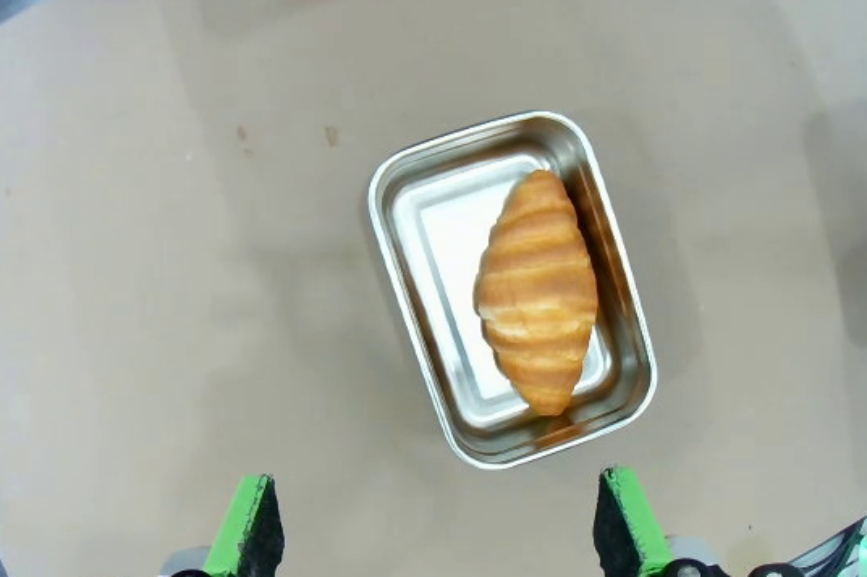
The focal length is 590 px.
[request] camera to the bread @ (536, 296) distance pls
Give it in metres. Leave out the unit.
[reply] 0.321
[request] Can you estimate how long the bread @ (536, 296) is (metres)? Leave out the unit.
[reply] 0.125
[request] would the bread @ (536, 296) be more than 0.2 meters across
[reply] no
